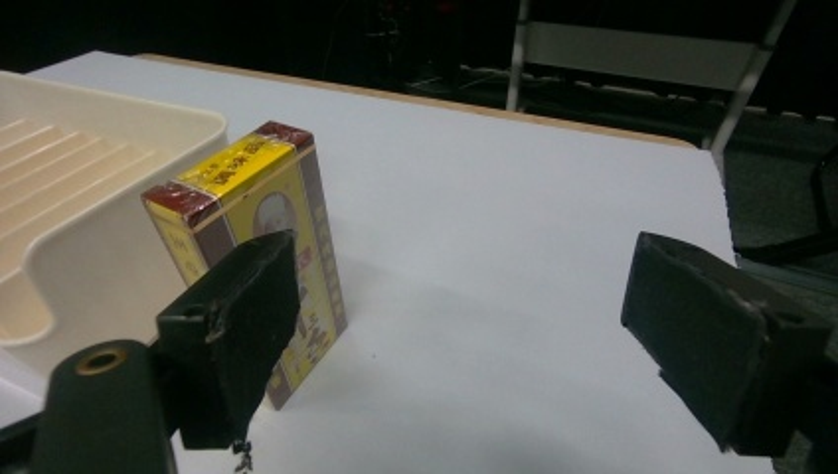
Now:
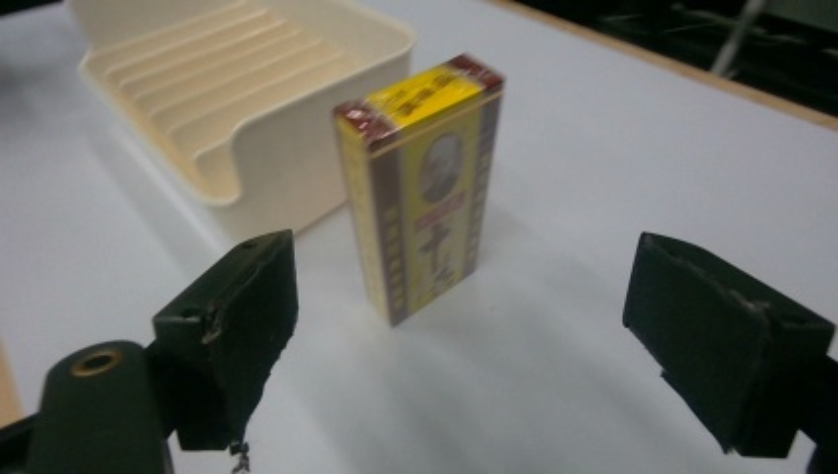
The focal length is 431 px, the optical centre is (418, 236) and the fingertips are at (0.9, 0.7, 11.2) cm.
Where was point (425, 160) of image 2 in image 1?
[256, 223]
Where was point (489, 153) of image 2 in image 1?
[321, 205]
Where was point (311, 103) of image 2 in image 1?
[121, 202]
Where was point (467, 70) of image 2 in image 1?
[275, 134]
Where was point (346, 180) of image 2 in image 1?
[178, 266]
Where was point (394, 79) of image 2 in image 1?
[205, 157]
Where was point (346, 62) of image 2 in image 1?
[158, 157]
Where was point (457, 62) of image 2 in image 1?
[264, 129]
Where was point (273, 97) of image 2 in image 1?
[77, 210]
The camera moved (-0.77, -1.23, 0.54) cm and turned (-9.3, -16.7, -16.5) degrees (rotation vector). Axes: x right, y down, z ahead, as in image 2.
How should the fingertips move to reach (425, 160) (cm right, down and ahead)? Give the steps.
Same point in image 1: (256, 223)
Lens distortion: small
Without the rotation = (256, 223) rotated by (9.3, 16.7, 16.5) degrees = (405, 129)
Shift in y = 129 - 160 = -31 px
Pixels from centre = 129 - 236 = -107 px
Depth = (focal length * move down - pixels from centre * move ahead) / shift = (431 * (-1.23) - (-107) * 0.54) / (-31) = (-530.13 - (-57.78)) / (-31) = -472.35 / (-31) = 15.2 cm
Right of the camera = (x - centre x) * depth / focal length = (425 - 418) * 15.2 / 431 = 0.2 cm
Down from the camera = (y - centre y) * depth / focal length = (160 - 236) * 15.2 / 431 = -2.7 cm
Offset = (right, down, depth) - fingertips = (0.2, -2.7, 15.2) - (0.9, 0.7, 11.2) = (-0.7, -3.4, 4.0) cm
Between the fingers? no
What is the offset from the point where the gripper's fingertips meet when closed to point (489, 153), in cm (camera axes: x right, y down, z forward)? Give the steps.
Same point in image 1: (321, 205)
Lens distortion: small
Without the rotation = (321, 205) rotated by (9.3, 16.7, 16.5) degrees = (469, 126)
Shift in y = 126 - 153 = -27 px
Pixels from centre = 126 - 236 = -110 px
Depth = (focal length * move down - pixels from centre * move ahead) / shift = (431 * (-1.23) - (-110) * 0.54) / (-27) = (-530.13 - (-59.4)) / (-27) = -470.73 / (-27) = 17.4 cm
Right of the camera = (x - centre x) * depth / focal length = (489 - 418) * 17.4 / 431 = 2.9 cm
Down from the camera = (y - centre y) * depth / focal length = (153 - 236) * 17.4 / 431 = -3.4 cm
Offset = (right, down, depth) - fingertips = (2.9, -3.4, 17.4) - (0.9, 0.7, 11.2) = (2.0, -4.1, 6.2) cm
Between the fingers? no
